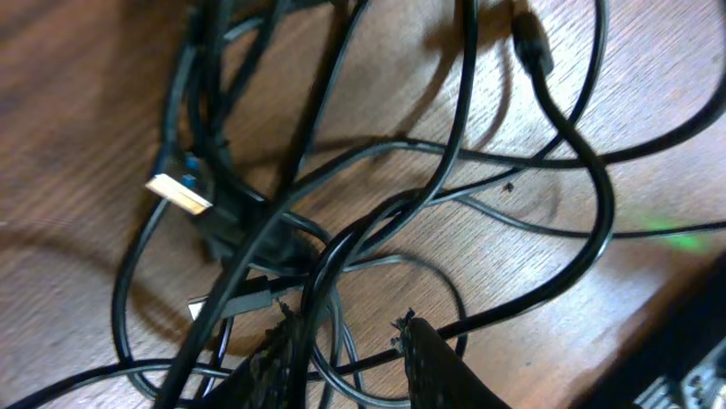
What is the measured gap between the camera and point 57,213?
9.6 cm

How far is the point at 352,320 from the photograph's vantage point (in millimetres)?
149

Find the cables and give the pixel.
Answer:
(263, 232)

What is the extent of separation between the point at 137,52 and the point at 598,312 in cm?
26.0

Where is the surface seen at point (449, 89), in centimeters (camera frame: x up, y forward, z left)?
(4.0, 12.7, -3.0)

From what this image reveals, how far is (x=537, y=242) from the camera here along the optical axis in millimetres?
176

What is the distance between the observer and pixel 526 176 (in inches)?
6.17

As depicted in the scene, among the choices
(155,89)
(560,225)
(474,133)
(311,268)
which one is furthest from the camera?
(560,225)

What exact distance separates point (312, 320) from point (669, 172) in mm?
208

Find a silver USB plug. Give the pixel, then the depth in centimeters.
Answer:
(179, 194), 8.6 centimeters

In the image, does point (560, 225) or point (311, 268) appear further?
point (560, 225)

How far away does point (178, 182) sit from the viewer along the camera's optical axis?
0.086 m

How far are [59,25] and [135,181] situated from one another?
39mm

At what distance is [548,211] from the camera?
170 mm

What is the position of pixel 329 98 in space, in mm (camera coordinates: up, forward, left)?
(32, 112, 10)

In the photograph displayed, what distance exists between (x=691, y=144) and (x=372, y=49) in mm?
192

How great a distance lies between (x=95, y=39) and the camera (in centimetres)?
8.6

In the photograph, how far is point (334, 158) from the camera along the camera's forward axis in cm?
11.9

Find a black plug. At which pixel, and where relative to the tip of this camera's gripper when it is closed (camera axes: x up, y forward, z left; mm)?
(531, 46), offset (85, 23, -55)

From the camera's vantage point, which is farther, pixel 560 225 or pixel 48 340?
pixel 560 225
